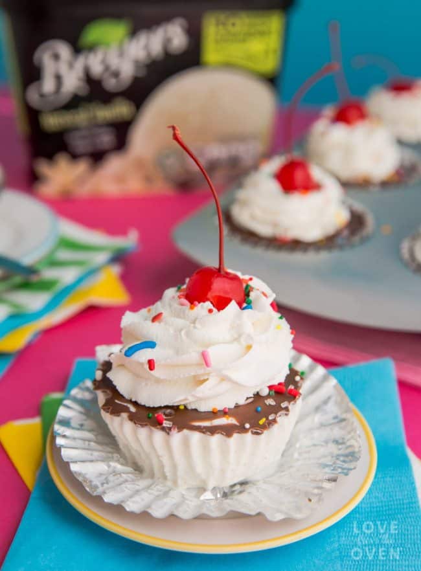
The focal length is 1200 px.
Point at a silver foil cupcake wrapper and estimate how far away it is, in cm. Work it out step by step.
Pixel: (266, 496)
Endpoints: (69, 465), (359, 452)
Apparent size = √((359 - 69)² + (465 - 452)²) = 290 px
Actual size ≈ 10.1 cm
Depth = focal length · actual size / apparent size = 1200 · 10.1 / 290 = 41.8 cm
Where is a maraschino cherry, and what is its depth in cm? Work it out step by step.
Pixel: (210, 275)
Endpoints: (177, 127), (221, 309)
Apparent size = √((221 - 177)² + (309 - 127)²) = 187 px
Actual size ≈ 6.6 cm
Depth = focal length · actual size / apparent size = 1200 · 6.6 / 187 = 42.4 cm
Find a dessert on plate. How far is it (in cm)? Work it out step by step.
Pixel: (203, 380)
Endpoints: (177, 129), (190, 486)
Apparent size = √((190 - 177)² + (486 - 129)²) = 357 px
Actual size ≈ 12.3 cm
Depth = focal length · actual size / apparent size = 1200 · 12.3 / 357 = 41.3 cm
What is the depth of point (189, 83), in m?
0.711
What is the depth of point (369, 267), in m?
0.560
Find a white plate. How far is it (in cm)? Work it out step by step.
Pixel: (220, 527)
Endpoints: (80, 512), (363, 496)
Apparent size = √((363 - 80)² + (512 - 496)²) = 283 px
Actual size ≈ 9.3 cm
Depth = focal length · actual size / apparent size = 1200 · 9.3 / 283 = 39.4 cm
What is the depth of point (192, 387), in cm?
40.9
